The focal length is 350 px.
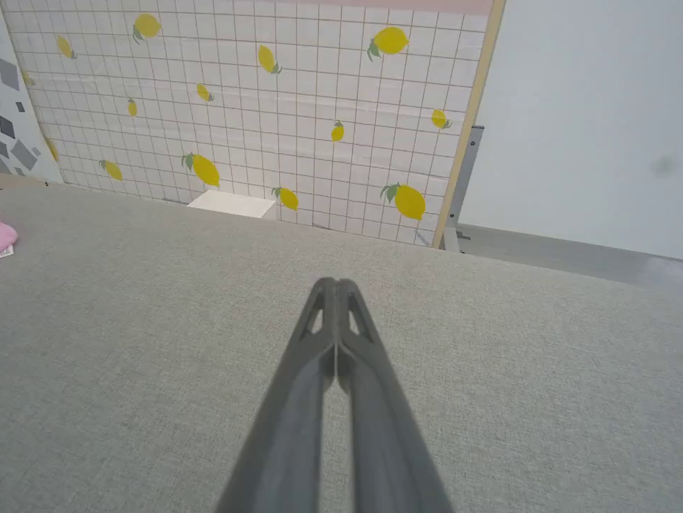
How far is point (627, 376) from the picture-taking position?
11.20 inches

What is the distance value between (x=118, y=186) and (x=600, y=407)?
4.243ft

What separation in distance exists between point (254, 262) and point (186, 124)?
74.7cm

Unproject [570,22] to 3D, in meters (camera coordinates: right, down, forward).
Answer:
(0.498, -0.510, 0.768)

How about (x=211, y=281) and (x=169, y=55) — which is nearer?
(x=211, y=281)

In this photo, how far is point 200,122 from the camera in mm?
922

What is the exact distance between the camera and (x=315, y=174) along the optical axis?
0.926m

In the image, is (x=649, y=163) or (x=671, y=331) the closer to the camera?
(x=671, y=331)

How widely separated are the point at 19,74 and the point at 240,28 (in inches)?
29.42

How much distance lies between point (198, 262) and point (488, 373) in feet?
0.950

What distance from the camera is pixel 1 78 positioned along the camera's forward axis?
3.189 feet

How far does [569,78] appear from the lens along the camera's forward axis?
82.3 cm

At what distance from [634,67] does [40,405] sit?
114.9 cm

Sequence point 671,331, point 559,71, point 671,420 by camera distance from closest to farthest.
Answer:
point 671,420
point 671,331
point 559,71

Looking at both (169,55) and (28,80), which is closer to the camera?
(169,55)

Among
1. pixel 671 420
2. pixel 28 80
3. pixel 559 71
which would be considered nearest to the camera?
pixel 671 420

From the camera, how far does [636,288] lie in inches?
15.90

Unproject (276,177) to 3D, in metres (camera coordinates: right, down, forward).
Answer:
(-0.179, -0.218, 0.957)

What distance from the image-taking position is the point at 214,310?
0.998 ft

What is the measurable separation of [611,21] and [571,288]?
73.1cm

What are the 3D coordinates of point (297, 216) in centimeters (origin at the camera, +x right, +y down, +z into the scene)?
(-12.5, -11.4, 99.5)

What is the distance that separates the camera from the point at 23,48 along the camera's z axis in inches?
35.83

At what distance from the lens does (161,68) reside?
863 millimetres
